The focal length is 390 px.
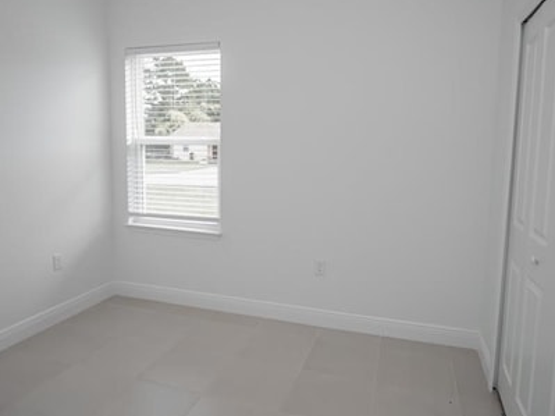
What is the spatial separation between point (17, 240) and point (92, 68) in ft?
5.01

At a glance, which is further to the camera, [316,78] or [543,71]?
[316,78]

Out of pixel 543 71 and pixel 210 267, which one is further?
pixel 210 267

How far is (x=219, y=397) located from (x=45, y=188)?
1.99 m

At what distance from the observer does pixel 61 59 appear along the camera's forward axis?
297 centimetres

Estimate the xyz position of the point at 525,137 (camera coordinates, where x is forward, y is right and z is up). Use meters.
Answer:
(2.04, 1.27, 0.37)

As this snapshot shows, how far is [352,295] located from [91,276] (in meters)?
2.25

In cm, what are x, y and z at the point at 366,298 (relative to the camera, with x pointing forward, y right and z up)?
(303, 67, -68)

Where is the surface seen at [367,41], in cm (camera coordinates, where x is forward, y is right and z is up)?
(276, 64, 119)

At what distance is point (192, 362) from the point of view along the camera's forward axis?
8.65 feet

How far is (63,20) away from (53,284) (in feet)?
6.78

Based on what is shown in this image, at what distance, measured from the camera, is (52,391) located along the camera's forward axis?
2.28m

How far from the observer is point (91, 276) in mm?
3465

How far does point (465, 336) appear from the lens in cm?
286

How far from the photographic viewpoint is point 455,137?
2700mm

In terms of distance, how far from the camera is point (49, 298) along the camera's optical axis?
3057 millimetres

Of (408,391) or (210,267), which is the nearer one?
(408,391)

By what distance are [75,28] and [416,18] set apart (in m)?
2.62

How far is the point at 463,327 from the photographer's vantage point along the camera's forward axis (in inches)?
113

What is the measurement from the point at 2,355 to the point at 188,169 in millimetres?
1869

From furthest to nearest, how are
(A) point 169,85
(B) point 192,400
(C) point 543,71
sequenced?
(A) point 169,85 → (B) point 192,400 → (C) point 543,71

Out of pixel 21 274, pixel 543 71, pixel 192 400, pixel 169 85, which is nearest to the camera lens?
pixel 543 71

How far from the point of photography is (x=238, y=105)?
311cm
